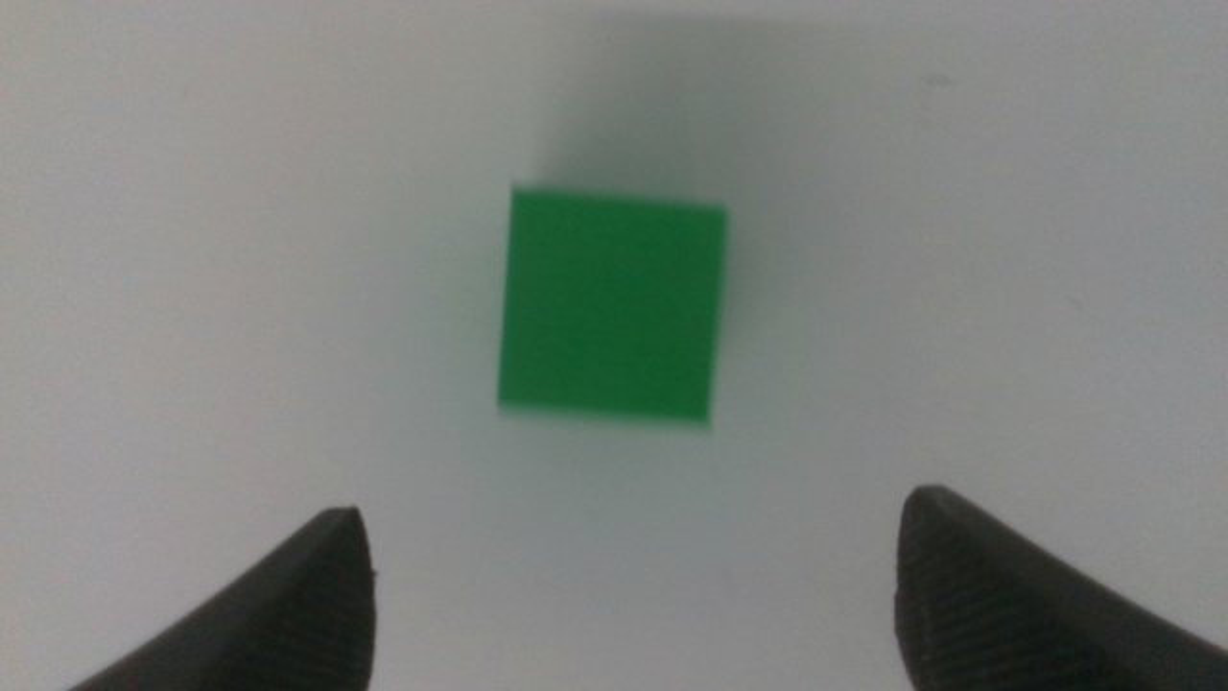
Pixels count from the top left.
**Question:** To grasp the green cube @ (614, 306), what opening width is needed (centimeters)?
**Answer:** Approximately 4.8 cm.

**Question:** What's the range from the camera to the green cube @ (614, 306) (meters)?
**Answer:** That's 0.192 m.

